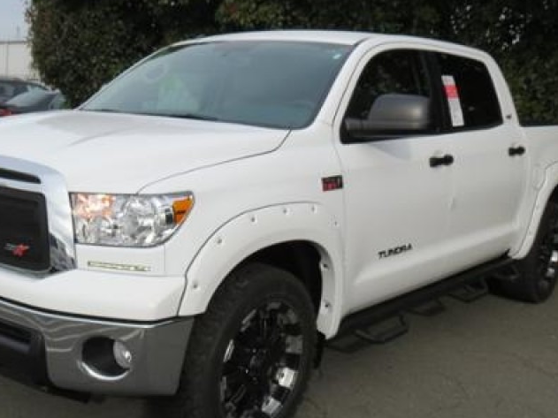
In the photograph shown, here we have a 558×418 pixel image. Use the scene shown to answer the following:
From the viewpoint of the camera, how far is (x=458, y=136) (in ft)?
15.0

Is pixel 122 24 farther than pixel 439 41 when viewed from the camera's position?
Yes

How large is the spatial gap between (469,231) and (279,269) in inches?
71.1

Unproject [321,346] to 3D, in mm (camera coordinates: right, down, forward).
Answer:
(207, 679, 3801)

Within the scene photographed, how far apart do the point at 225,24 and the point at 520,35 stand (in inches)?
143

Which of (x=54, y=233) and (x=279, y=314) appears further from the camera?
(x=279, y=314)

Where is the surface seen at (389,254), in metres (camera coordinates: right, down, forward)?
(0.56, 0.23, 3.96)

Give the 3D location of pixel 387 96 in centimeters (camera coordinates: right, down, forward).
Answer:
(51, -53, 369)

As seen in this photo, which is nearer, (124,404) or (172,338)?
(172,338)

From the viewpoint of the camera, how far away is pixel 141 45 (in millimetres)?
12176

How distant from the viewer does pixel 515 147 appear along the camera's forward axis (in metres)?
5.18

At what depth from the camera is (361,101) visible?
390 cm

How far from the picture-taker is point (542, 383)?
443cm

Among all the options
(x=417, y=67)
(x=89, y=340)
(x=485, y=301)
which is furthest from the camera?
(x=485, y=301)

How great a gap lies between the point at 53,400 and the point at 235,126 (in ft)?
5.30

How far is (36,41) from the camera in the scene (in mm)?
13136

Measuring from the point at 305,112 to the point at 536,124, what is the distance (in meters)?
2.70

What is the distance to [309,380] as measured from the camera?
12.0ft

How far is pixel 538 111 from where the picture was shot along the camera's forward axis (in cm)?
748

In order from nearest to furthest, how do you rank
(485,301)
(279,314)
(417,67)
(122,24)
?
(279,314), (417,67), (485,301), (122,24)

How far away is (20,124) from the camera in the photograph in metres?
3.53

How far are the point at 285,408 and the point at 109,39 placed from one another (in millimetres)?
9537

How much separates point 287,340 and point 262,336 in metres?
0.18
